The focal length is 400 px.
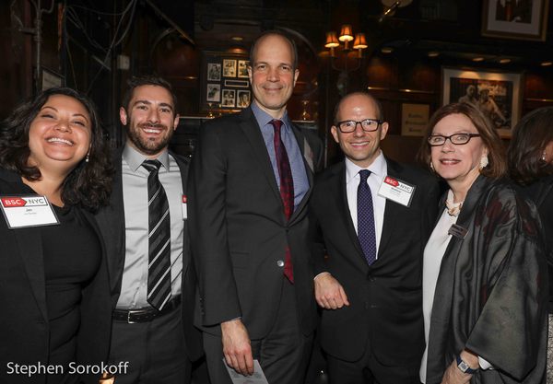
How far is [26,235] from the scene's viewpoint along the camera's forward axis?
151cm

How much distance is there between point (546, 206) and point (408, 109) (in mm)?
6613

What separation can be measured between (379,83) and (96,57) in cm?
556

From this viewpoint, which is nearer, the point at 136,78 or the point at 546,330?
the point at 546,330

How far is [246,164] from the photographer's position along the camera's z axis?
5.65 feet

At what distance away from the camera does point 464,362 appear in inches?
60.7

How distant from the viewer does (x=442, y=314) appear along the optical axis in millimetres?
1652

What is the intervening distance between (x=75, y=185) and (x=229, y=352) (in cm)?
100

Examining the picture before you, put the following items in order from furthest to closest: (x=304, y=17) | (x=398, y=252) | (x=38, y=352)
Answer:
(x=304, y=17) → (x=398, y=252) → (x=38, y=352)

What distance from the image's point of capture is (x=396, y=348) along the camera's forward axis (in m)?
1.90

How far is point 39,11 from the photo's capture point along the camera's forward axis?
2.88m

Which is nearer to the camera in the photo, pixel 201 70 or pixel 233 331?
pixel 233 331

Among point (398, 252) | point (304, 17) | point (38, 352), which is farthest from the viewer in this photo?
point (304, 17)

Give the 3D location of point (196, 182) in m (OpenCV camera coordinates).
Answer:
(-0.33, -0.04, 1.68)

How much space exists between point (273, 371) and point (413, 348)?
686 mm

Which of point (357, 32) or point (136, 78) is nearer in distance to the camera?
point (136, 78)

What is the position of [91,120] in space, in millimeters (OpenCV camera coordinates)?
(-829, -323, 1810)

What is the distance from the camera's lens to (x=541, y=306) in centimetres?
147

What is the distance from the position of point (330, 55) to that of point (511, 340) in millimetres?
6588

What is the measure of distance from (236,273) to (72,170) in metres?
0.87

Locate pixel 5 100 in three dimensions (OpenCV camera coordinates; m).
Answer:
(-1.68, -0.57, 2.50)

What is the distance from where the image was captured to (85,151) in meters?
1.72

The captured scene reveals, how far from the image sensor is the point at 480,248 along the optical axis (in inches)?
61.8
